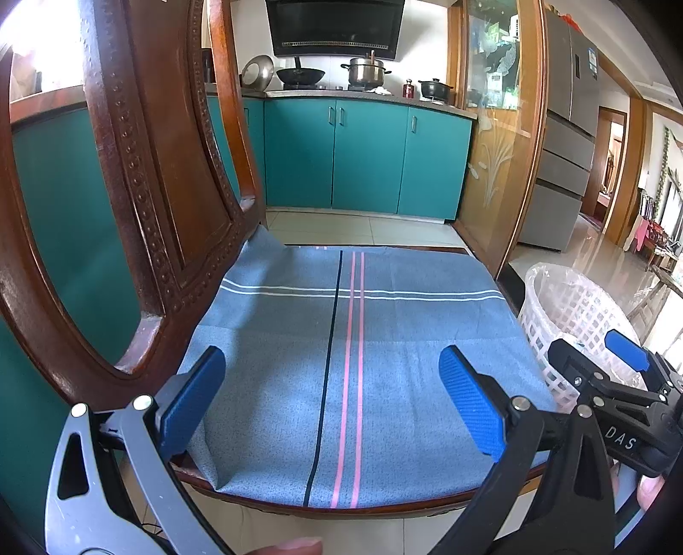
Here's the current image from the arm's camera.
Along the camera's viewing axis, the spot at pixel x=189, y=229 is 23 cm out.
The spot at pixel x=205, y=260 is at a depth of 25 cm.
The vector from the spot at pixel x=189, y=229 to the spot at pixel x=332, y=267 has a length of 23 cm.
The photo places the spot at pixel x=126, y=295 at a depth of 43 cm.
